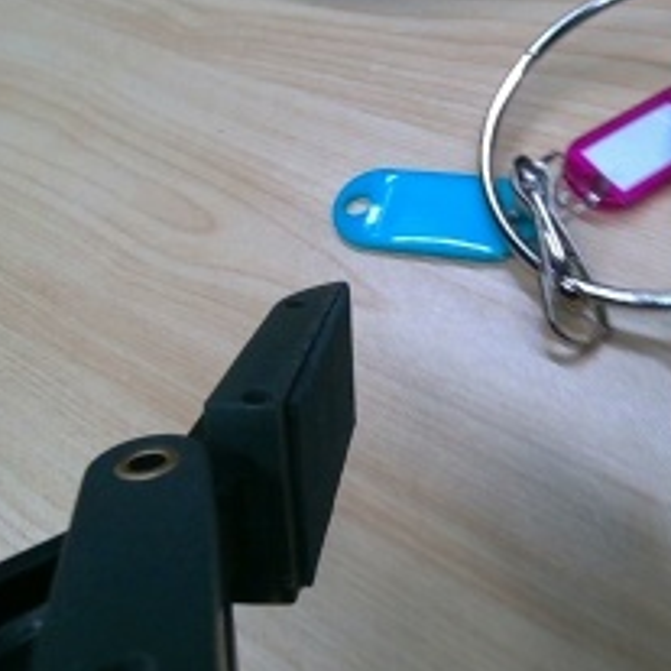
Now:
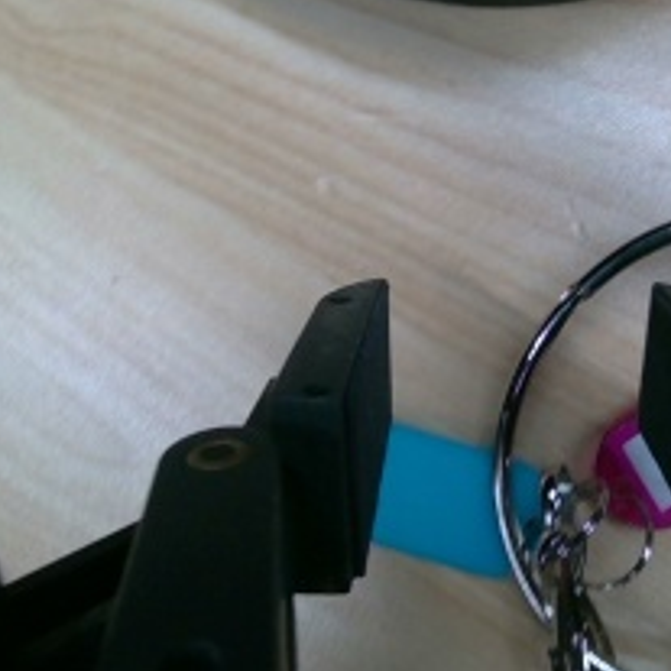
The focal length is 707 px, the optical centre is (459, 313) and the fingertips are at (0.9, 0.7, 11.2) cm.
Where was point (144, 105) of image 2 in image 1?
[251, 51]
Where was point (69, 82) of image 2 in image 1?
[207, 48]
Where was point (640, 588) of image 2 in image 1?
[617, 252]
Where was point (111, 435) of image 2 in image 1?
[205, 215]
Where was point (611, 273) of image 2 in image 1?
[556, 36]
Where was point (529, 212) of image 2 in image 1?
[498, 61]
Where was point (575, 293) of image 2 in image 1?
[528, 53]
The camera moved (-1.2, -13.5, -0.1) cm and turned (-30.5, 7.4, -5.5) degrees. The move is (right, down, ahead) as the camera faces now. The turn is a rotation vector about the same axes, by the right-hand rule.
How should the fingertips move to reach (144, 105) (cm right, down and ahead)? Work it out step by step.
Match in image 1: (251, 51)
Lens distortion: small
With the camera's turn undone = (251, 51) rotated by (30.5, -7.4, 5.5) degrees = (72, -643)
Disparity in y = -643 - 105 = -748 px
Pixels from centre = -643 - 313 = -956 px
Depth = (focal length * move down - pixels from centre * move ahead) / disparity = (707 * (-13.5) - (-956) * (-0.1)) / (-748) = (-9544.5 - 95.6) / (-748) = -9640.1 / (-748) = 12.9 cm
Right of the camera = (x - centre x) * depth / focal length = (144 - 459) * 12.9 / 707 = -5.7 cm
Down from the camera = (y - centre y) * depth / focal length = (105 - 313) * 12.9 / 707 = -3.8 cm
Offset = (right, down, depth) - fingertips = (-5.7, -3.8, 12.9) - (0.9, 0.7, 11.2) = (-6.6, -4.5, 1.7) cm
If I closed now, would that point be between the fingertips? no
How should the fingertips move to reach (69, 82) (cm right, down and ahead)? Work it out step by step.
Match in image 1: (207, 48)
Lens distortion: small
With the camera's turn undone = (207, 48) rotated by (30.5, -7.4, 5.5) degrees = (-5, -669)
Disparity in y = -669 - 82 = -751 px
Pixels from centre = -669 - 313 = -982 px
Depth = (focal length * move down - pixels from centre * move ahead) / disparity = (707 * (-13.5) - (-982) * (-0.1)) / (-751) = (-9544.5 - 98.2) / (-751) = -9642.7 / (-751) = 12.8 cm
Right of the camera = (x - centre x) * depth / focal length = (69 - 459) * 12.8 / 707 = -7.1 cm
Down from the camera = (y - centre y) * depth / focal length = (82 - 313) * 12.8 / 707 = -4.2 cm
Offset = (right, down, depth) - fingertips = (-7.1, -4.2, 12.8) - (0.9, 0.7, 11.2) = (-8.0, -4.9, 1.6) cm
If I closed now, would that point be between the fingertips? no
